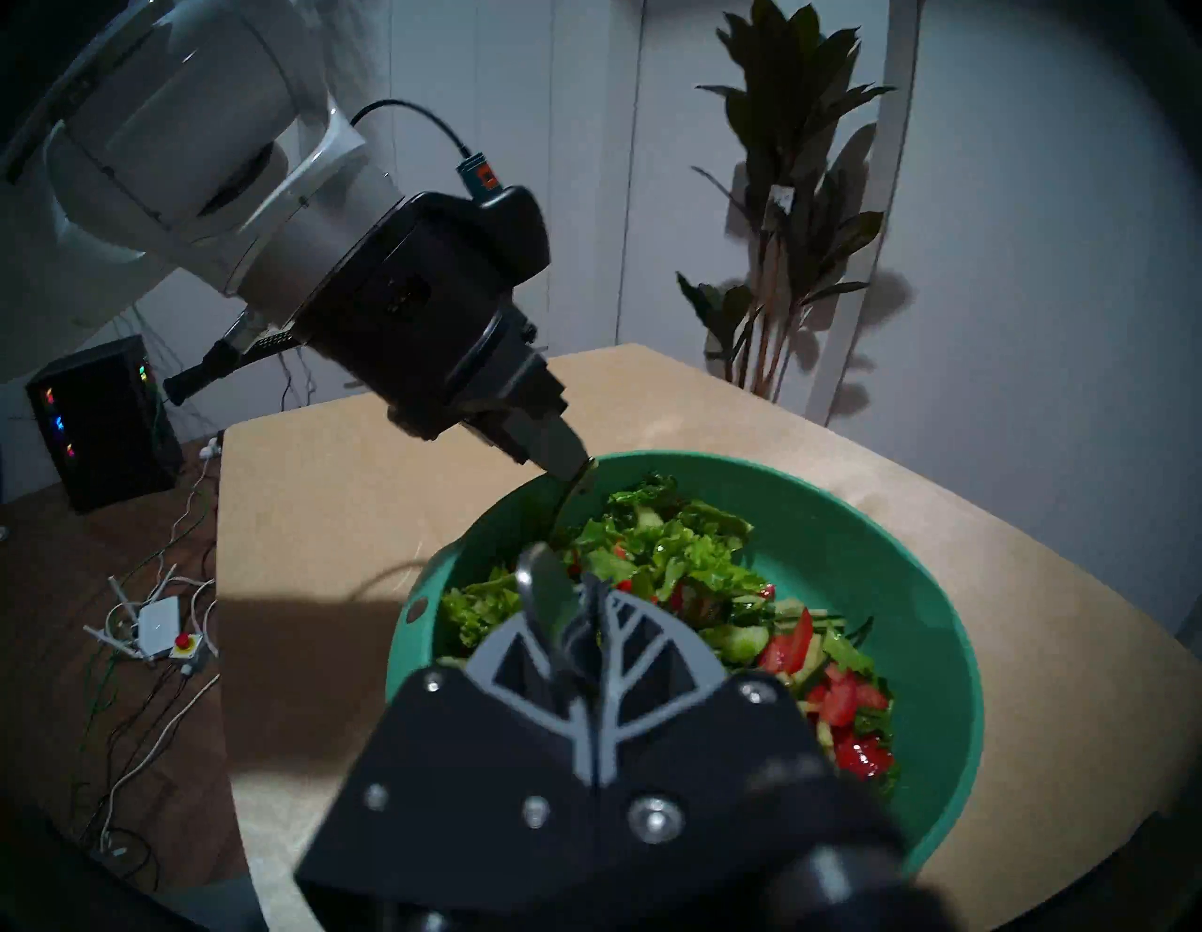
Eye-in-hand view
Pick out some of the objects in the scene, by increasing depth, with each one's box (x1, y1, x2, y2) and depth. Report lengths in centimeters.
- red tomato piece: [834, 734, 894, 779]; 17.5 cm
- red tomato piece: [819, 678, 856, 727]; 18.8 cm
- green lettuce: [441, 567, 521, 651]; 19.0 cm
- red tomato piece: [856, 683, 888, 710]; 19.6 cm
- red tomato piece: [759, 635, 789, 674]; 20.8 cm
- red tomato piece: [784, 609, 813, 674]; 21.1 cm
- green bowl: [386, 451, 984, 871]; 25.9 cm
- green lettuce: [678, 500, 753, 550]; 28.0 cm
- green potted plant: [677, 0, 893, 401]; 123.4 cm

